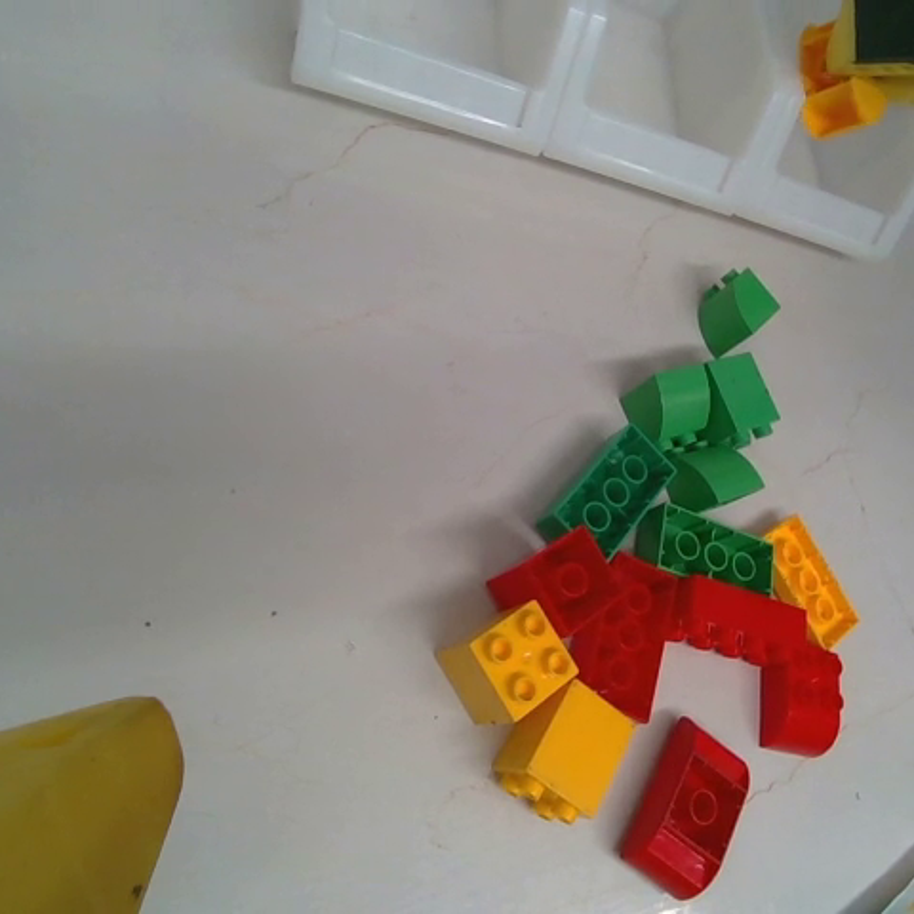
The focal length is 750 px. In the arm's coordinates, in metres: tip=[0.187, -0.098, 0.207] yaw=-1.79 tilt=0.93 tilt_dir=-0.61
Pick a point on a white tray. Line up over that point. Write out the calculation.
White tray: pixel (423, 86)
Where the gripper would land: (293, 755)
Offset right in the image ≈ 0.020 m
Offset up in the image ≈ 0.284 m
Image right, in the arm's axes = (cos(yaw), sin(yaw)) = (cos(-1.79), sin(-1.79)) = (-0.217, -0.976)
Image up, in the arm's axes = (-sin(yaw), cos(yaw)) = (0.976, -0.217)
Move = offset right × image right + offset up × image up = 0.020 × (-0.217, -0.976) + 0.284 × (0.976, -0.217) = (0.273, -0.081) m
Goal = tip + move = (0.187, -0.098) + (0.273, -0.081) = (0.460, -0.179) m
Distance to move = √(0.273² + (-0.081)²) = 0.285 m
Lined up before the move (within 0.02 m)? 0.285 ≥ 0.02, so no
